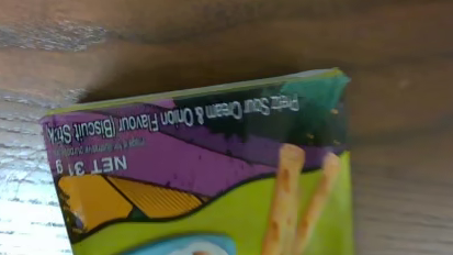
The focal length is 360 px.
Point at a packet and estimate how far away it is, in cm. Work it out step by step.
Position in the image: (202, 172)
Edges: (66, 225), (351, 214)
Span in the image = sqrt((351 - 66)^2 + (225 - 214)^2) = 285 px
True span: about 7.3 cm
Distance from the camera = focal length * true span / span in the image = 360 * 7.3 / 285 = 9.2 cm
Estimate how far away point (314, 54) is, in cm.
11.3
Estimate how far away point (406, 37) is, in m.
0.114
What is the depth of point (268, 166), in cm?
8.8
